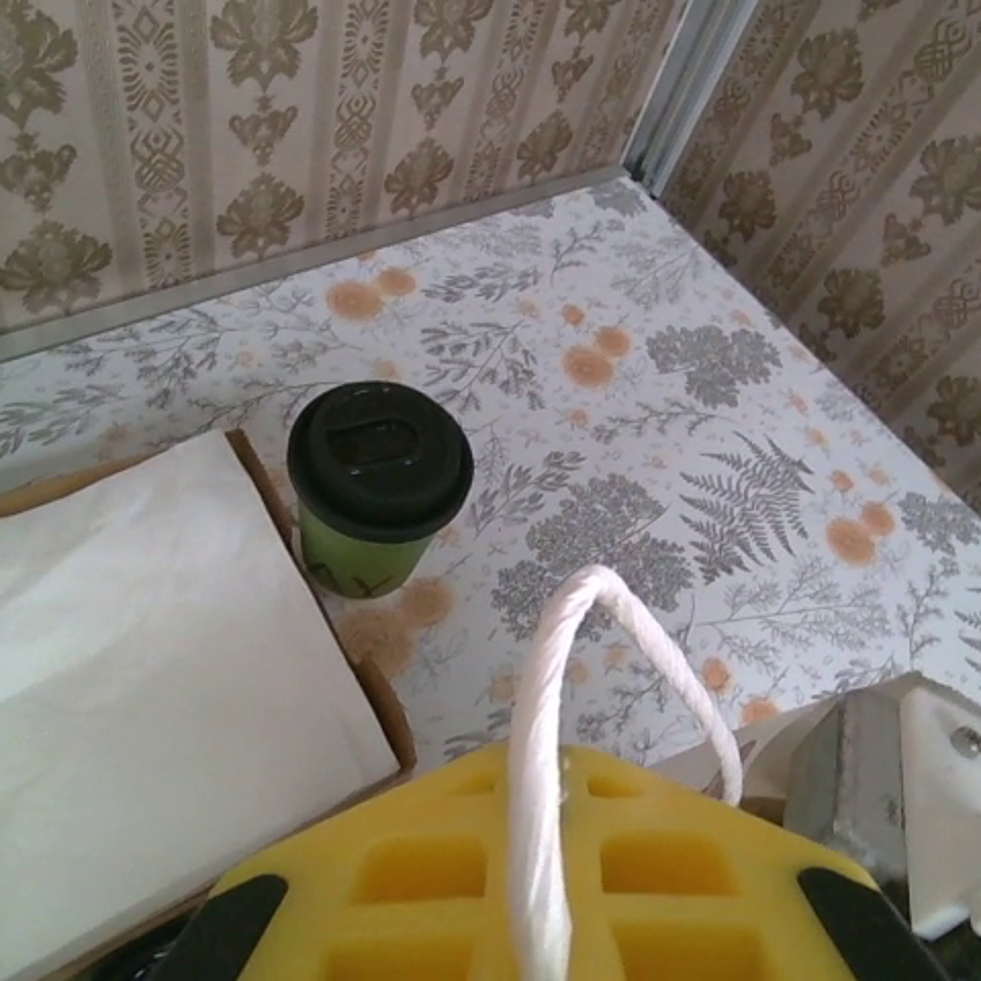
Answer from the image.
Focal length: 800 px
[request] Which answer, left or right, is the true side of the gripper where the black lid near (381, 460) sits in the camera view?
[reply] Left
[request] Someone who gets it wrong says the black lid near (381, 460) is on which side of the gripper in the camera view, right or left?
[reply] Right
